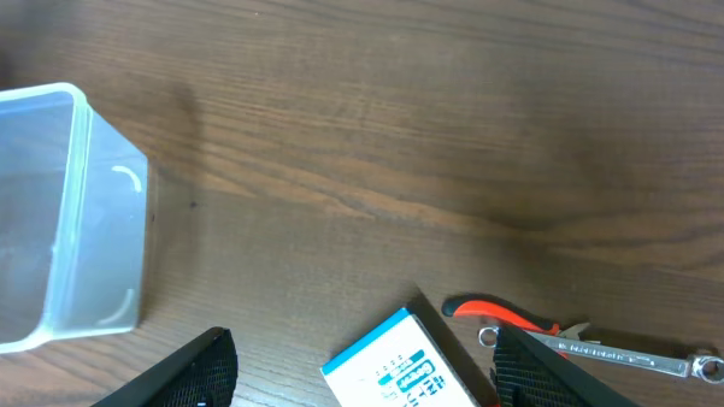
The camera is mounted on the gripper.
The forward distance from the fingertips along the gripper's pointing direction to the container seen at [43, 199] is 267 millimeters.
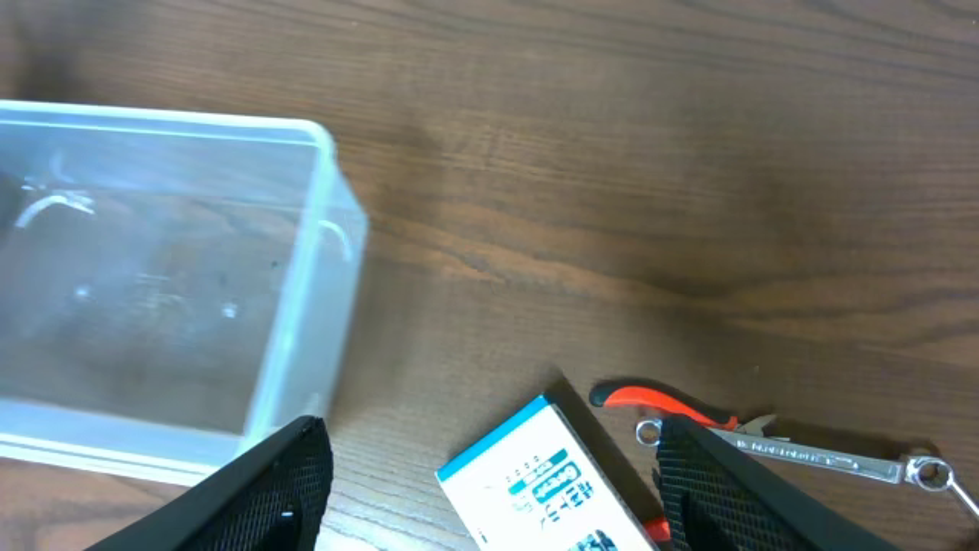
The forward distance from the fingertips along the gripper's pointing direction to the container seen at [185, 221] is 275 millimeters.
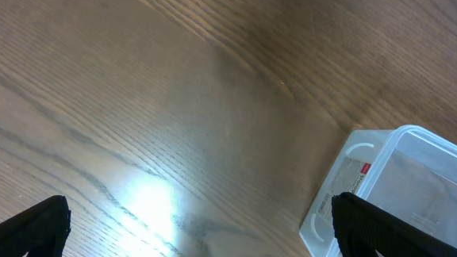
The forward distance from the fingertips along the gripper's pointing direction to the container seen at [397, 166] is 209 millimeters.
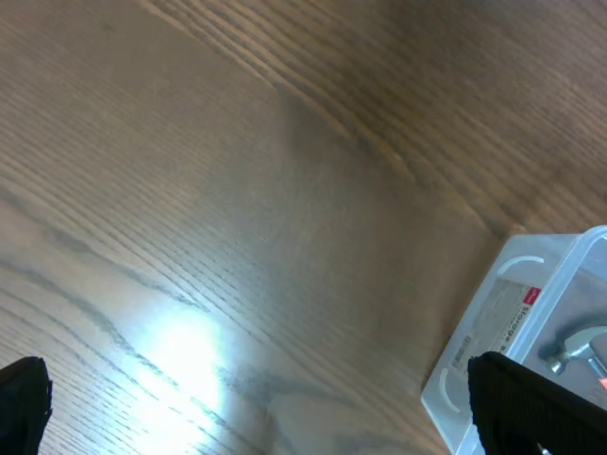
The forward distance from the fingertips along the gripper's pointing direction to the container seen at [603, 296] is 211 millimeters.
